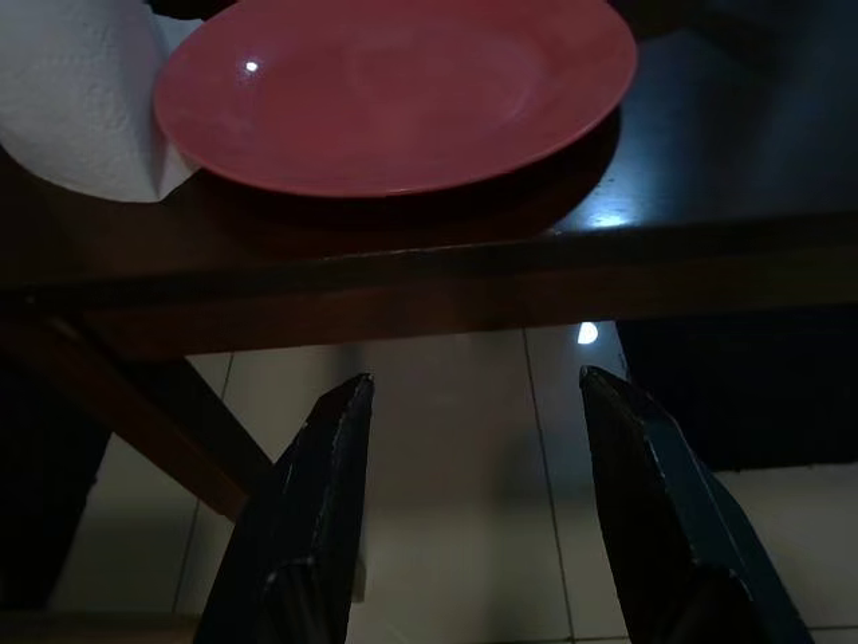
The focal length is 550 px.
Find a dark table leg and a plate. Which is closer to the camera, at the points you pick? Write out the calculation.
Dark table leg: at (158, 405), depth ≈ 29.5 cm
Plate: at (317, 97), depth ≈ 26.8 cm
Comparison: 26.8 < 29.5
Closer to the camera: plate
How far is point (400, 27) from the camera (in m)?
0.29
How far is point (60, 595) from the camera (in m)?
0.79
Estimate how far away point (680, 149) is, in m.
0.22
